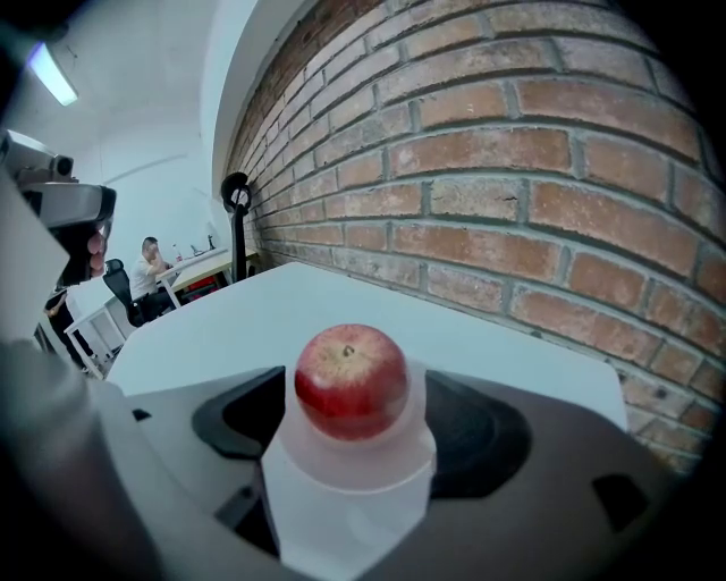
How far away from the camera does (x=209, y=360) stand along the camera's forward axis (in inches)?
8.08

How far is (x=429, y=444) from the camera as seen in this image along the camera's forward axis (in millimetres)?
102

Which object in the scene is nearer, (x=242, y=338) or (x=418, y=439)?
(x=418, y=439)

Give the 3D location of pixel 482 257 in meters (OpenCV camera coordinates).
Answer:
(0.161, -0.043, 0.187)

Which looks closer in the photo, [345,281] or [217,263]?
[345,281]

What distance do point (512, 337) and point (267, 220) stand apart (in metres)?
0.890

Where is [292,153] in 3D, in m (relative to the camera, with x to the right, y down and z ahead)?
(-0.176, -0.379, 0.382)

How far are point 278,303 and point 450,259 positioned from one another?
0.326 meters

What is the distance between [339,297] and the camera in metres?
0.332

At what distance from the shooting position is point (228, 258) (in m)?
1.091

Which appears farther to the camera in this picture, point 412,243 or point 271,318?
point 271,318

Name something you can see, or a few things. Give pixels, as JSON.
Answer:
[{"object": "apple", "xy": [349, 380]}]

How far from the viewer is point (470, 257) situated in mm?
199

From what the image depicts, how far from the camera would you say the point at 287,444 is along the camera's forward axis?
113 mm

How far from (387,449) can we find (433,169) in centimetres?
30.4

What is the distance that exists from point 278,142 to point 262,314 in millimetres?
522

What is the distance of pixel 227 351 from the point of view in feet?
0.731

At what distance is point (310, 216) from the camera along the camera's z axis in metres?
0.433
